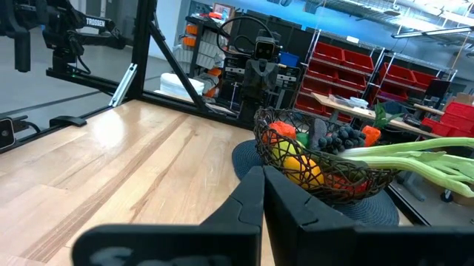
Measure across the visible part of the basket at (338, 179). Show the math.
Actual span ≈ 25.4 cm
Edge pixels: (255, 120), (374, 194)
Span in the image = √((374 - 255)² + (194 - 120)²) = 140 px
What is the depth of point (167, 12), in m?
4.03
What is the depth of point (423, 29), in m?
4.07
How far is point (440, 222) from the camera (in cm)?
218.7
